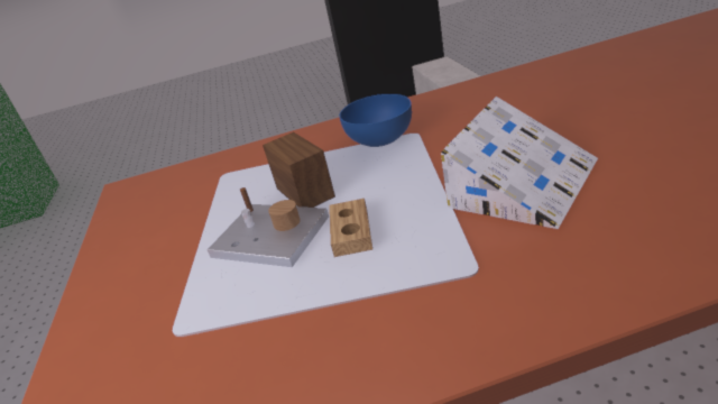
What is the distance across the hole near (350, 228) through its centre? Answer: 0.021 metres.
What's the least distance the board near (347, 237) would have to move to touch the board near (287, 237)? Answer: 0.005 metres.
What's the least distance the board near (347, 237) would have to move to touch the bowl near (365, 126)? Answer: 0.138 metres.
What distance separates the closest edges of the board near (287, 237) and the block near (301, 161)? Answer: 0.004 metres.
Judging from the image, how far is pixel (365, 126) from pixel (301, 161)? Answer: 0.135 metres.
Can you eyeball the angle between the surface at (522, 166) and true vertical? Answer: 60 deg.
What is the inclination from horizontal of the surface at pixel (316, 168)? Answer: 90 deg.
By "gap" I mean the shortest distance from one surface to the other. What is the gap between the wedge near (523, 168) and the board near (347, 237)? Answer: 0.089 metres.
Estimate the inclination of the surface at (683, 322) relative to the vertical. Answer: 0 deg.
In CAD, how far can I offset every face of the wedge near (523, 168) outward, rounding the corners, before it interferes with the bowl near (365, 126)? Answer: 0.124 metres.
